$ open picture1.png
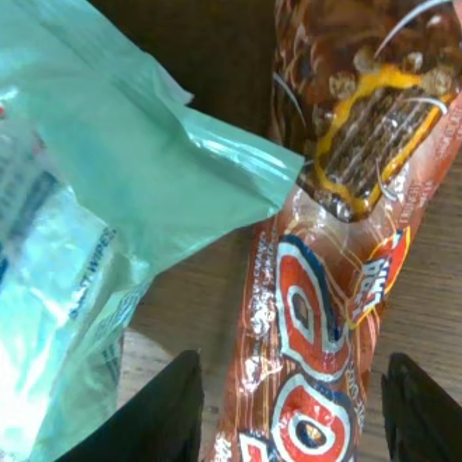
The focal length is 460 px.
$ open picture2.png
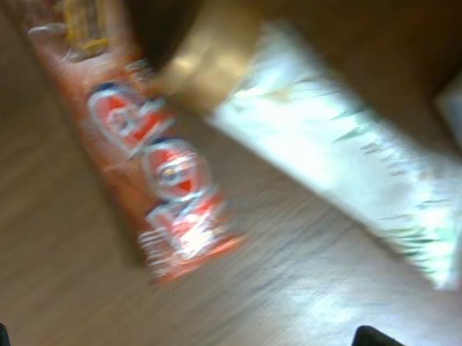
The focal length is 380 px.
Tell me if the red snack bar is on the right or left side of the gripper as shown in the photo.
left
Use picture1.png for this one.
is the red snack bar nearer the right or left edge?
right
